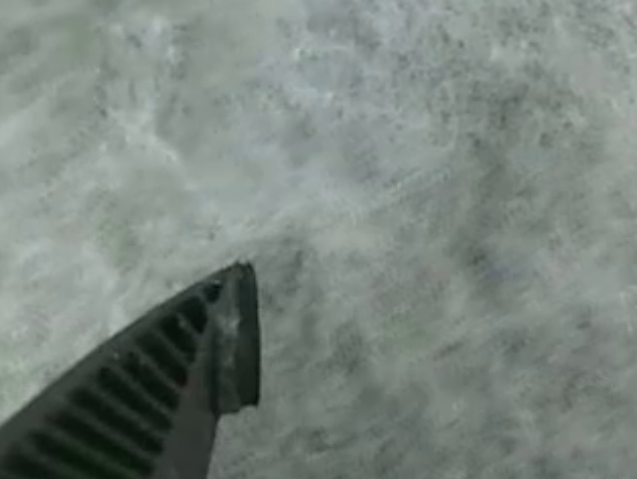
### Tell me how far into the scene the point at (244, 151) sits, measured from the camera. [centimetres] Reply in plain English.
14.6 cm, roughly.

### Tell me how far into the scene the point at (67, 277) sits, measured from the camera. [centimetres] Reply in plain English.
13.7 cm, roughly.

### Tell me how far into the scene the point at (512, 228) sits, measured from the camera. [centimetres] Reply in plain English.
16.5 cm, roughly.

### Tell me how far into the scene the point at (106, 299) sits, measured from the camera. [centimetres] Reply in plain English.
13.9 cm, roughly.

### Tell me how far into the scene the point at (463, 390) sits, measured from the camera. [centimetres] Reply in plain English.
16.1 cm, roughly.

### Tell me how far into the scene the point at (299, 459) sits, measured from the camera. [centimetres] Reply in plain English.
15.0 cm, roughly.

